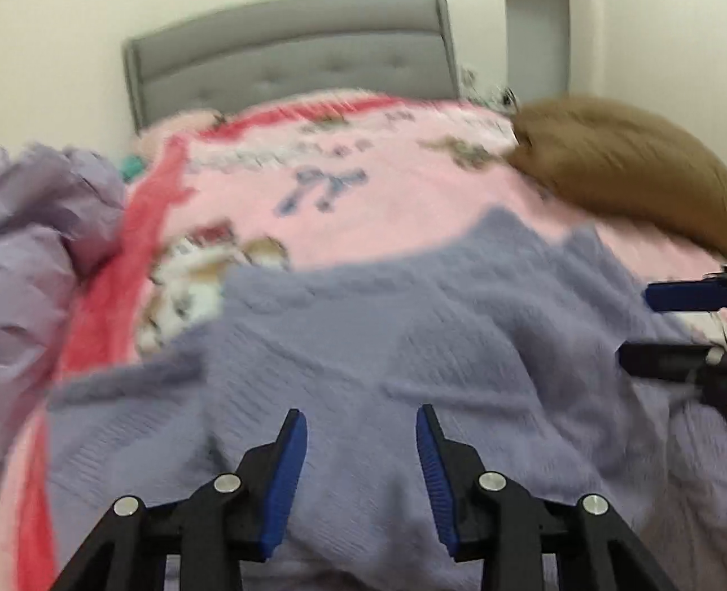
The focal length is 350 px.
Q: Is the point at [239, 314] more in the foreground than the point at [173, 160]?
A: Yes
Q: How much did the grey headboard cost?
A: Can't tell from the photo
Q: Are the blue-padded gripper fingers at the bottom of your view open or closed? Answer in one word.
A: Open
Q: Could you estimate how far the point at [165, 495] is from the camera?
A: Around 5.4 inches
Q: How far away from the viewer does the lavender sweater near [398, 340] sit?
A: Around 7.6 inches
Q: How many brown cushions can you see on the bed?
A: Just one
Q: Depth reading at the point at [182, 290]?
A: Around 12.6 inches
